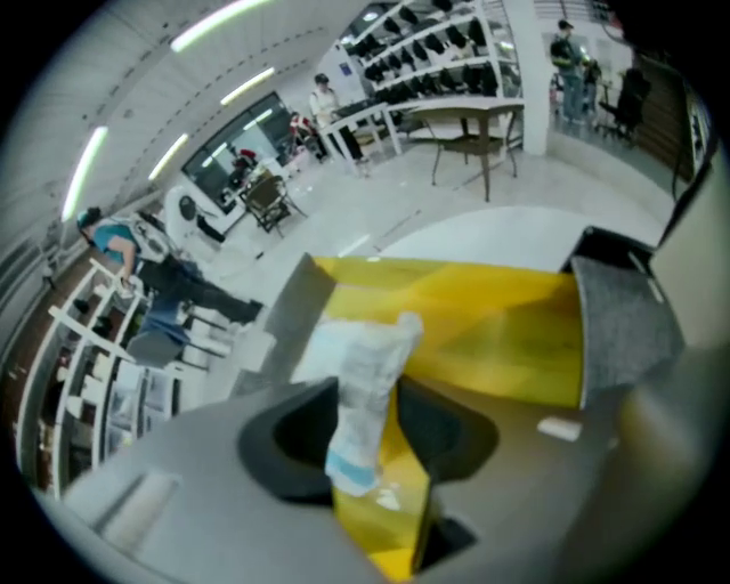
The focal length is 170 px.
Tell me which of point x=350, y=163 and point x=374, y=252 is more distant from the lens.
point x=350, y=163

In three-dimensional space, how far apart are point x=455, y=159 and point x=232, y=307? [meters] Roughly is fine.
2.6 meters

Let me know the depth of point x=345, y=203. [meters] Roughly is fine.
1.8 meters

